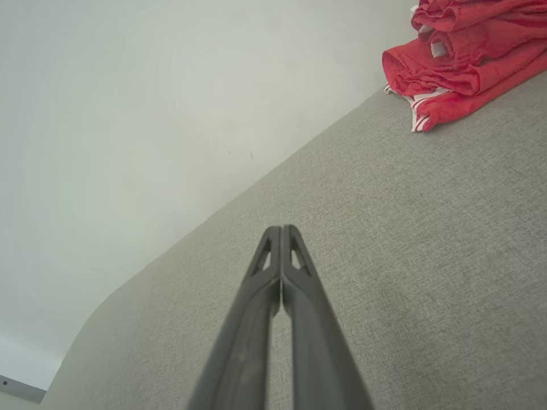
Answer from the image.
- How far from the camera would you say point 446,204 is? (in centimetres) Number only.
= 20.1
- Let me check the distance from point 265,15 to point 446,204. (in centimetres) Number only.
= 48.5
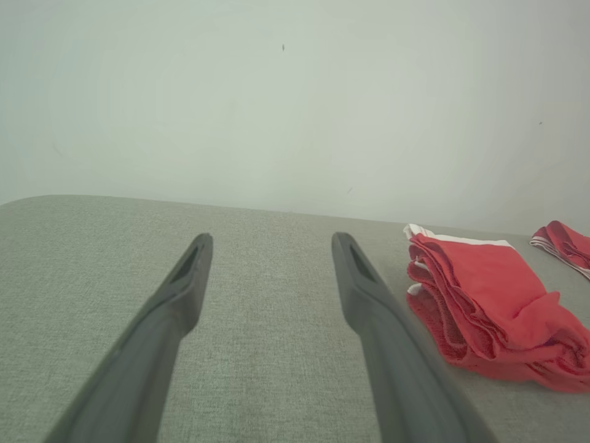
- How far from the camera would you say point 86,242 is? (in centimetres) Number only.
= 31.0
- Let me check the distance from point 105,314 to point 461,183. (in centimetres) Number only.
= 72.9
